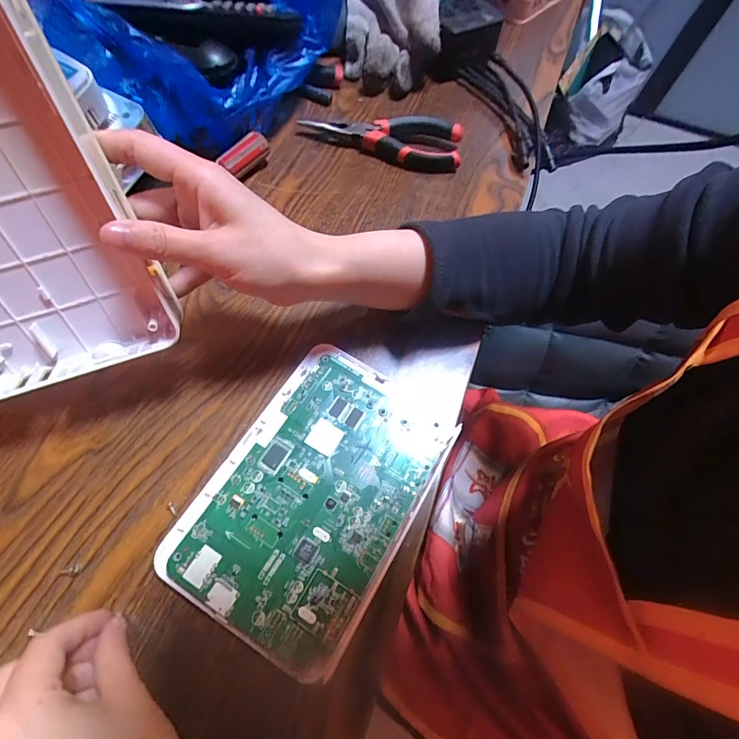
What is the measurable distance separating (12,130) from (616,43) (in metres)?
1.466

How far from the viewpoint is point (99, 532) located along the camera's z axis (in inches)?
9.44

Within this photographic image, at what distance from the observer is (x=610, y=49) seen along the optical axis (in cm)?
109.1

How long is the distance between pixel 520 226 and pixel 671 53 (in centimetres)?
148.5

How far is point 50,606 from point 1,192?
8.69 inches

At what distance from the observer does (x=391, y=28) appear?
43.3cm

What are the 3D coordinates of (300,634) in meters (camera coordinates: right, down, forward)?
(-0.038, 0.146, 0.218)

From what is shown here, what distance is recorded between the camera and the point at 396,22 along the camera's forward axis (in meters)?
0.426

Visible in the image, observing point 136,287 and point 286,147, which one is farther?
point 286,147

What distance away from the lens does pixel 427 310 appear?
0.869 feet

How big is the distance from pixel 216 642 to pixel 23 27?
0.975 feet

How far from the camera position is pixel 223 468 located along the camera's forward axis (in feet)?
0.836

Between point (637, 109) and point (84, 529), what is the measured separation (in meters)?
1.752

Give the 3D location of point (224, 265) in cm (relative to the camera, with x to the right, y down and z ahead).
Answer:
(-7.5, -5.4, 20.3)

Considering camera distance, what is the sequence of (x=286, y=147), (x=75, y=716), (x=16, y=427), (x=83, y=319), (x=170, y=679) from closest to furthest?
(x=75, y=716), (x=170, y=679), (x=83, y=319), (x=16, y=427), (x=286, y=147)

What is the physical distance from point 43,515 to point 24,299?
0.426 ft

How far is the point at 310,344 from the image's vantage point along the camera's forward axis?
30.4cm

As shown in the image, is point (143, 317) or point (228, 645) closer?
point (228, 645)

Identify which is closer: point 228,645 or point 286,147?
point 228,645

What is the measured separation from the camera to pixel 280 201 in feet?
1.196

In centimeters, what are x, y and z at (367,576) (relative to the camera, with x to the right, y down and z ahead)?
(-0.1, 12.2, 23.3)

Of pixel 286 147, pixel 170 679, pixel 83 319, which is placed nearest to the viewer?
pixel 170 679

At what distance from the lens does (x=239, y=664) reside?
21.4 centimetres
